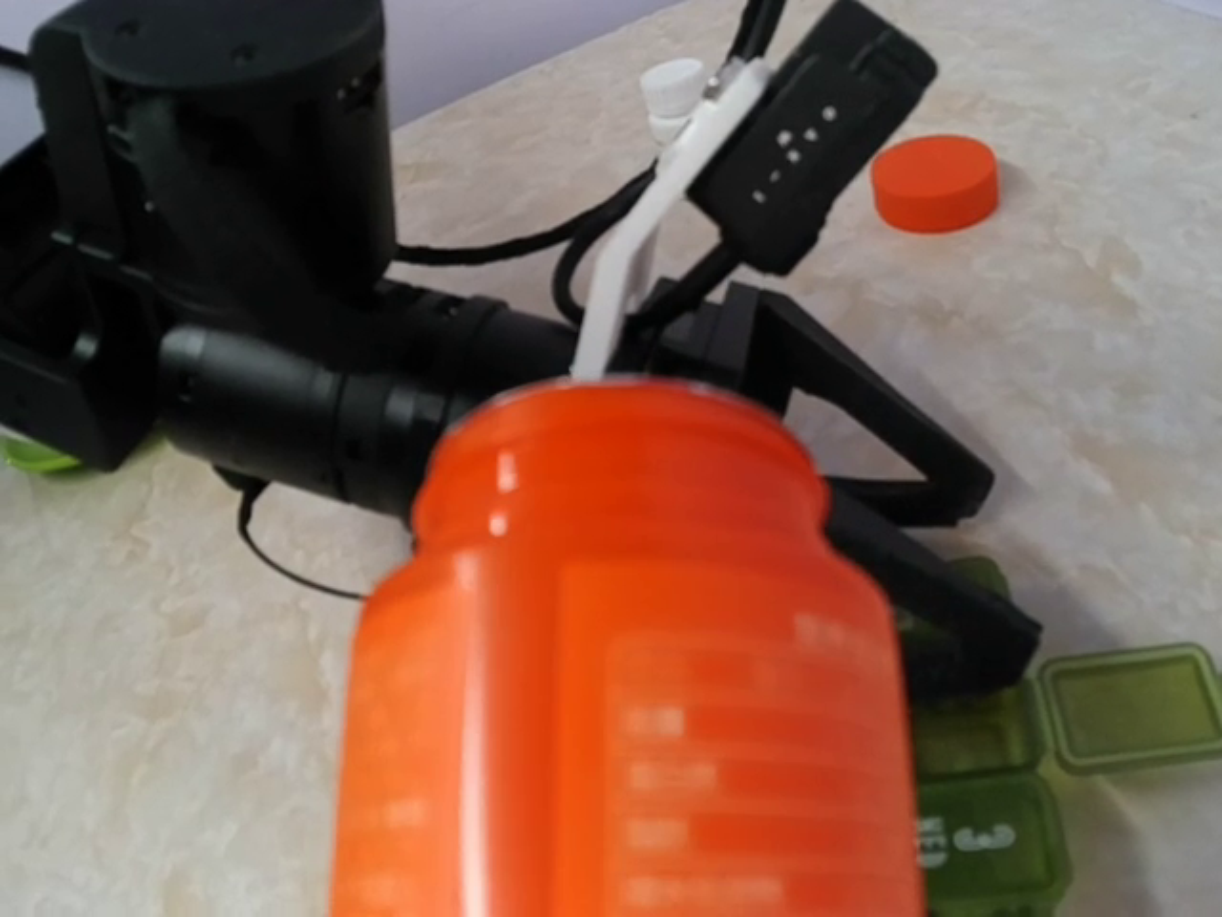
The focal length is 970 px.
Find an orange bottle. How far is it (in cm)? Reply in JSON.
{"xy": [625, 702], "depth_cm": 6.8}
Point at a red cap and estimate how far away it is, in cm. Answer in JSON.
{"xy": [936, 182], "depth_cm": 36.6}
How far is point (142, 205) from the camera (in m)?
0.188
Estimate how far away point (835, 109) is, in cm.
17.1
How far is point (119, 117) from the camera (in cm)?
16.5
